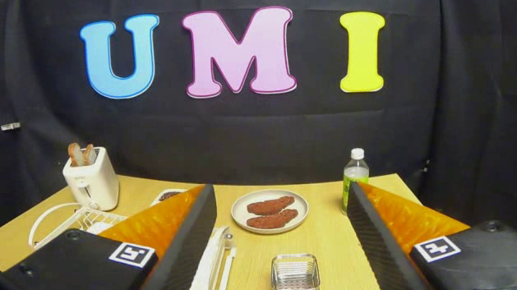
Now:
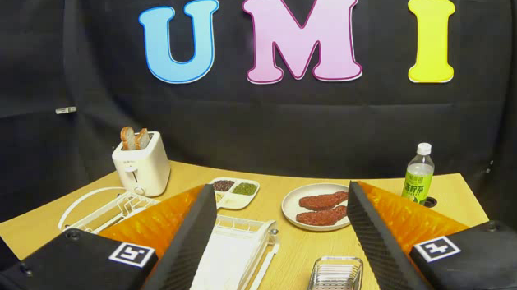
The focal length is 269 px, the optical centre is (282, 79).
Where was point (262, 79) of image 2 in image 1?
[201, 93]
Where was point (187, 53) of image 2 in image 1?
[128, 69]
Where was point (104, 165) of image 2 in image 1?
[54, 182]
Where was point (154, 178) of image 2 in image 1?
[106, 193]
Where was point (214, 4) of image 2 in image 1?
[154, 20]
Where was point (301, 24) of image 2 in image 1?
[238, 40]
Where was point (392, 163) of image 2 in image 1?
[328, 167]
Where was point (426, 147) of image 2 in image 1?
[359, 152]
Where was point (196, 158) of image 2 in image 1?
[141, 171]
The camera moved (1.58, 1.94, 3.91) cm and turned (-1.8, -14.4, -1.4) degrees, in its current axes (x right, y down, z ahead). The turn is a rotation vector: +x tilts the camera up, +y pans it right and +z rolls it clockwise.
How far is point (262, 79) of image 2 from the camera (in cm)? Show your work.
Match in image 1: (201, 93)
Lens distortion: small
Without the rotation = (201, 93) rotated by (1.8, 14.4, 1.4) degrees = (271, 83)
Shift in x = 271 - 262 = 9 px, too small to triangulate
Estimated depth ≈ 81.4 cm
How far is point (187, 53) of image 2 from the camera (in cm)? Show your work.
Match in image 1: (128, 69)
Lens distortion: too large to triangulate
Estimated depth ≈ 84.4 cm
